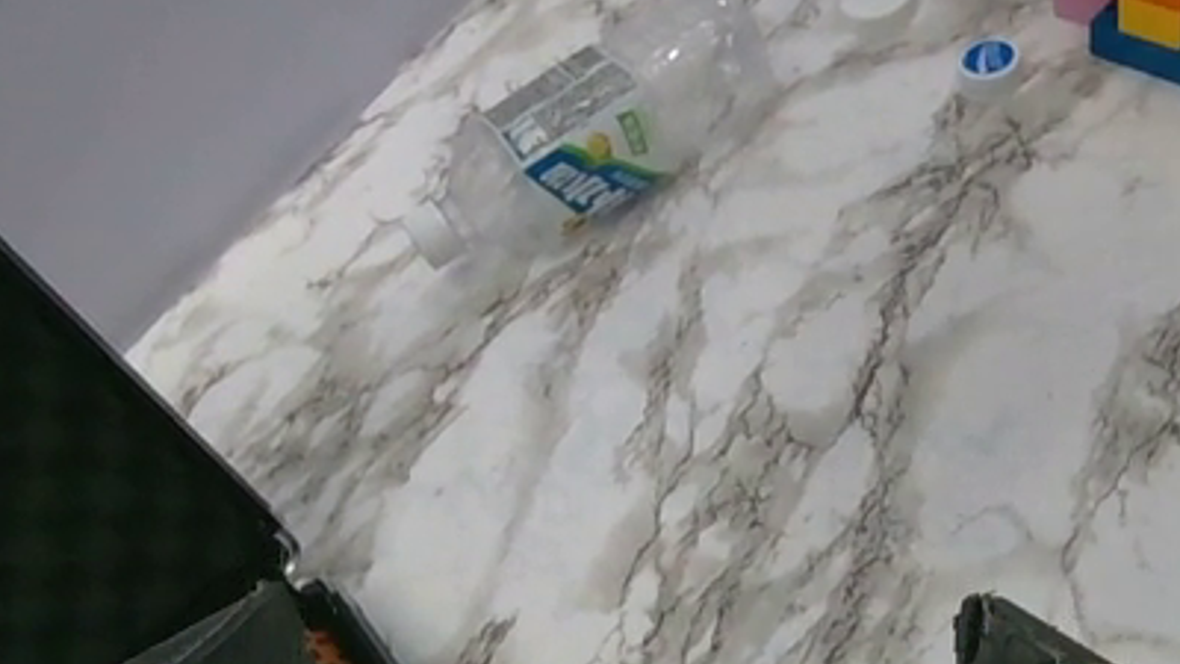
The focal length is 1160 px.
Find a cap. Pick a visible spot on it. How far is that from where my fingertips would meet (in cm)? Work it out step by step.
Where the fingertips would meet: at (627, 626), depth ≈ 14.9 cm
Cap: at (883, 1), depth ≈ 60.9 cm
Ahead = object depth - fingertip depth = 60.9 - 14.9 = 46.0 cm
Right of the fingertips ≈ 11.6 cm
Down from the fingertips ≈ -27.2 cm
Total distance = √(ahead² + right² + down²) = √(46.0² + 11.6² + (-27.2)²) = 54.7 cm
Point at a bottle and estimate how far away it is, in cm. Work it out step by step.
Location: (615, 119)
Edges: (412, 241), (755, 28)
Size in the image = √((755 - 412)² + (241 - 28)²) = 404 px
Physical size ≈ 20.5 cm
Distance = focal length × physical size / size in the image = 1160 × 20.5 / 404 = 58.9 cm
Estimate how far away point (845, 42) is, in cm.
61.4
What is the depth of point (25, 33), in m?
0.557
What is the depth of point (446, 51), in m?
0.724
